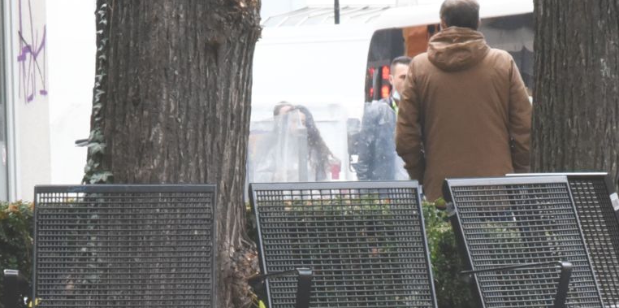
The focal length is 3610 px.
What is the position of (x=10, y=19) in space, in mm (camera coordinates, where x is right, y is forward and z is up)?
(-2644, 32024, 1187)

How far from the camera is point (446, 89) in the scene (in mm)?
20464

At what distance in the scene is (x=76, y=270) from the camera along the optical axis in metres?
12.7

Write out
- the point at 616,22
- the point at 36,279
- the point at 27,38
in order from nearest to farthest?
the point at 36,279 < the point at 616,22 < the point at 27,38

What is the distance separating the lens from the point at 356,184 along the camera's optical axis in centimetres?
1326

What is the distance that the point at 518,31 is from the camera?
48.9 metres

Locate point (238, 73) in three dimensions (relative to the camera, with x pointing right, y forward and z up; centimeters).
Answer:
(-30, 1524, 34)

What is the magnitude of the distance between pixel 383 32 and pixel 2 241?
40532mm

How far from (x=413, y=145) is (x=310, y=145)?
76.9ft

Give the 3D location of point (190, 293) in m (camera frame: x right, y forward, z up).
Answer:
(-0.42, 12.85, -0.50)

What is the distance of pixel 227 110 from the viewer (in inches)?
599

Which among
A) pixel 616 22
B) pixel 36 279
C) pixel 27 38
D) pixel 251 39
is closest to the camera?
pixel 36 279

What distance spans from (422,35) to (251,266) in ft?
135

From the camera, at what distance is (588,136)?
19194 mm

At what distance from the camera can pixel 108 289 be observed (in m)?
12.7

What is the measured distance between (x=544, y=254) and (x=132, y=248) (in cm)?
188

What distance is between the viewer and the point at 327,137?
1841 inches

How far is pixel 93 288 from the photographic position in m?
12.7

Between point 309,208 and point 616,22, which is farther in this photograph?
point 616,22

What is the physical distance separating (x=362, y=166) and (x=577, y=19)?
2258 cm

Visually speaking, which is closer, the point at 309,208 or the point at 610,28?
the point at 309,208

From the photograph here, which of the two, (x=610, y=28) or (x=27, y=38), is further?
(x=27, y=38)

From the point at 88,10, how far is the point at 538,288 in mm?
52885
